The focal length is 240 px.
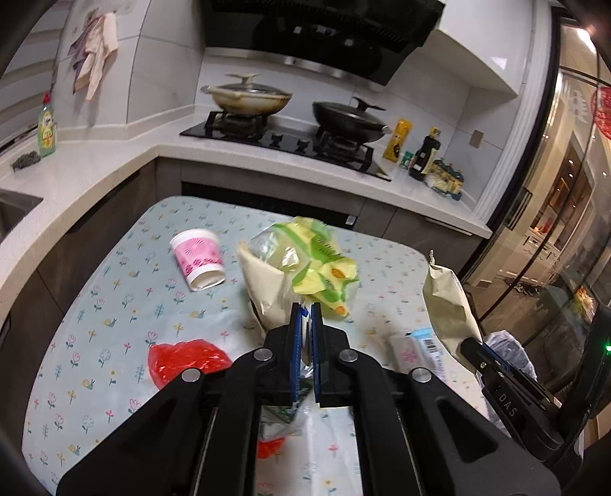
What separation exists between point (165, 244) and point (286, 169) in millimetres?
400

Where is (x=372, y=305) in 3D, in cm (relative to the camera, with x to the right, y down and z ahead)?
(11.2, 9.9, 38.3)

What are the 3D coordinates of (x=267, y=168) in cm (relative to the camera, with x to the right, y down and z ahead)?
(-11.0, -22.7, 63.8)

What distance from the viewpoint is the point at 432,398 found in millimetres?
52

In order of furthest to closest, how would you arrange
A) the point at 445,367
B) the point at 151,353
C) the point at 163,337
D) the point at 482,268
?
the point at 482,268
the point at 445,367
the point at 163,337
the point at 151,353

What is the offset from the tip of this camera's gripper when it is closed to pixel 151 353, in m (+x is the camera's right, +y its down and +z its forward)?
(-0.153, 0.069, 0.047)

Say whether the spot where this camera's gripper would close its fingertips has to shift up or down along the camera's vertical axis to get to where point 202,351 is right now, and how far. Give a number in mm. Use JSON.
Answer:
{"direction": "down", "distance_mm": 63}

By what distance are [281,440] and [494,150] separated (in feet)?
4.168

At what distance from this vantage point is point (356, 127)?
29.12 inches

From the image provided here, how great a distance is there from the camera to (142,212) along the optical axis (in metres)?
0.595

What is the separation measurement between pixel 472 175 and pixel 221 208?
1.150 meters

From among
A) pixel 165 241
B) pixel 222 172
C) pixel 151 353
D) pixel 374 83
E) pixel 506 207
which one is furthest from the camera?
pixel 374 83

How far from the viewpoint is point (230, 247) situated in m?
0.412

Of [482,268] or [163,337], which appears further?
[482,268]

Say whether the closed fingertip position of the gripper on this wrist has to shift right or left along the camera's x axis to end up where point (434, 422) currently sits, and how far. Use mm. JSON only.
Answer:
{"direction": "right", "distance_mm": 34}

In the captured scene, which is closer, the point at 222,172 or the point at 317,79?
the point at 222,172

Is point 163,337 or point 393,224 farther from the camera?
point 393,224

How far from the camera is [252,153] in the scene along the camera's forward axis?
63.3 cm

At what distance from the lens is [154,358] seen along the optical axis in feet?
0.566

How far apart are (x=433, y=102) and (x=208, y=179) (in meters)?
1.212

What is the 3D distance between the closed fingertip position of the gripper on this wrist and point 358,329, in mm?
238

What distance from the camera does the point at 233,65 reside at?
2.789ft

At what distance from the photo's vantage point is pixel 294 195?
709 millimetres

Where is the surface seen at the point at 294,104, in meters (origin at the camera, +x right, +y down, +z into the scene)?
(-0.059, -0.711, 1.012)

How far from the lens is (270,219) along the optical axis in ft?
1.689

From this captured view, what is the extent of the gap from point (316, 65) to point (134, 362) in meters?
1.200

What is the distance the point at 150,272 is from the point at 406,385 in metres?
0.379
